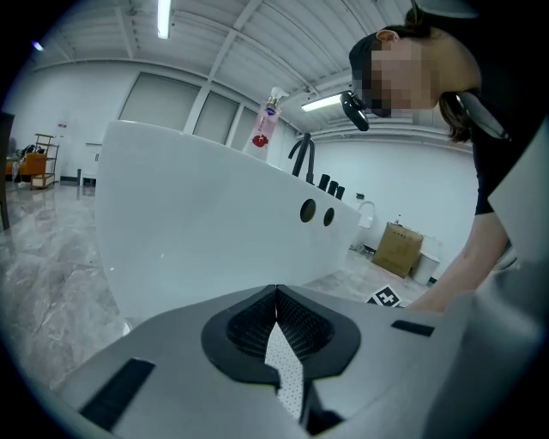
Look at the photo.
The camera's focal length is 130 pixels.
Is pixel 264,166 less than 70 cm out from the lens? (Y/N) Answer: Y.
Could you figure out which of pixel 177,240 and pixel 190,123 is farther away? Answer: Pixel 190,123.
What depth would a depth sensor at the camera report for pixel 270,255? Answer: 50.6 cm.
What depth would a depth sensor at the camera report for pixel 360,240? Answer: 222.0 cm.
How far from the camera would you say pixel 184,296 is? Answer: 34.0 cm.
